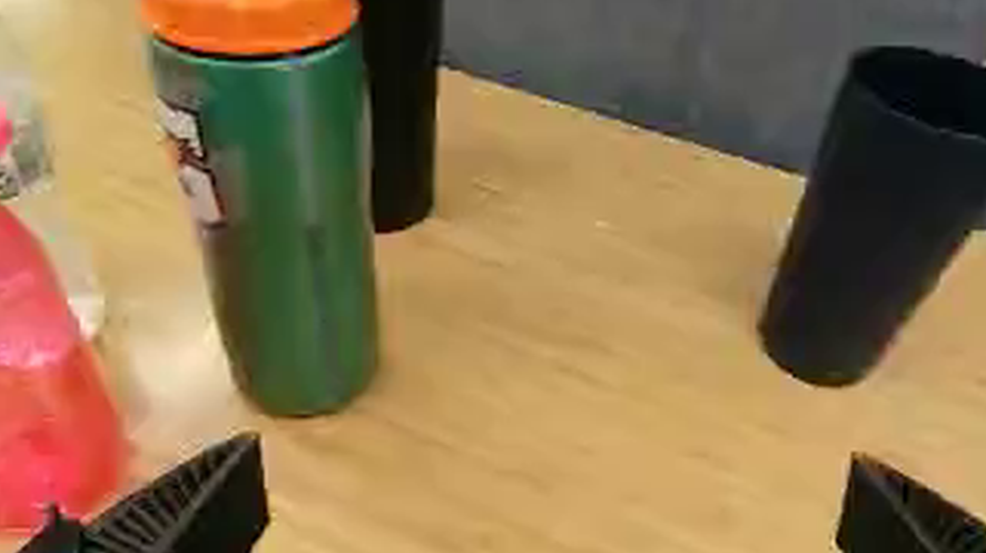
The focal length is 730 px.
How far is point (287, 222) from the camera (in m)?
0.28
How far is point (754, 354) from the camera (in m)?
0.42
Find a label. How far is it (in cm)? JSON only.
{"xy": [176, 121], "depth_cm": 25.3}
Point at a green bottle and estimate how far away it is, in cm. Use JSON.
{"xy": [253, 13], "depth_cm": 23.1}
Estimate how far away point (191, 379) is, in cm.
36.5
